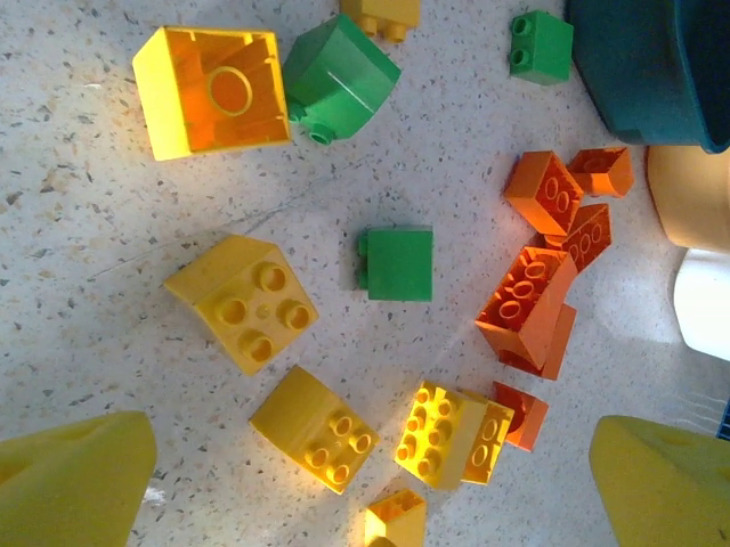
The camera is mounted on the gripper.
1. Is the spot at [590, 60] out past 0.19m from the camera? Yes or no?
yes
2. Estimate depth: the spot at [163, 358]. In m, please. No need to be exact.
about 0.16m
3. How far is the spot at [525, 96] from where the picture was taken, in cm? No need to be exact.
about 27cm
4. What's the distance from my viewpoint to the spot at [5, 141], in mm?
about 126mm
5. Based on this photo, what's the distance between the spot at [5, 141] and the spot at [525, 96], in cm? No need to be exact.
about 25cm
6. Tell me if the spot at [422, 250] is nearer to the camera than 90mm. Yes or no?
no
